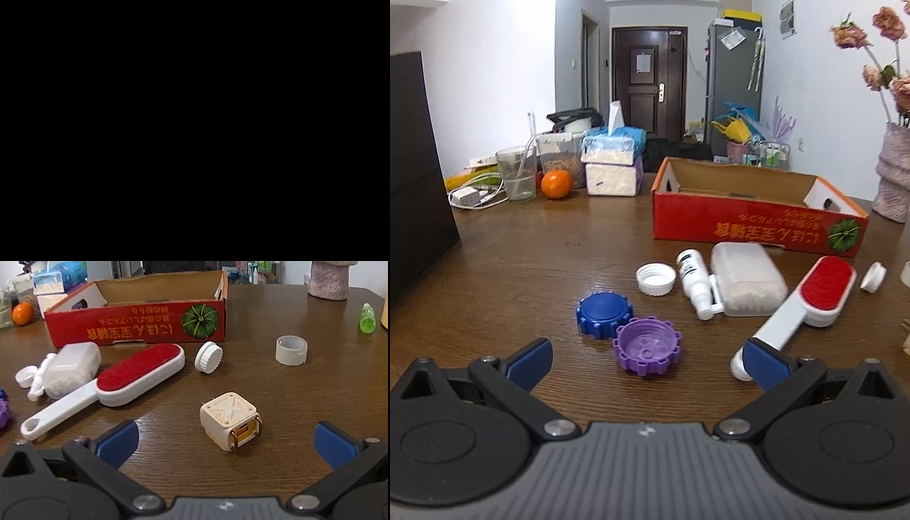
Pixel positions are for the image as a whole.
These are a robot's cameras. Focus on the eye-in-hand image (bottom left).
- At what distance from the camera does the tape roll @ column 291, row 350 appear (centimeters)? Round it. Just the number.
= 36
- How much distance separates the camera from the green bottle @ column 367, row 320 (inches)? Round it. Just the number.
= 18
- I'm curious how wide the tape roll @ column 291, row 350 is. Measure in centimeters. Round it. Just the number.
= 4
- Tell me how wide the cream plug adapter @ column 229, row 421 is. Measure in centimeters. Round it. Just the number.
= 5
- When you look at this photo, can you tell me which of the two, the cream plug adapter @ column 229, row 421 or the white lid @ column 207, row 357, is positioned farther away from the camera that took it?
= white lid
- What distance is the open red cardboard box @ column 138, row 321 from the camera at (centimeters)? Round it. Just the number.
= 41
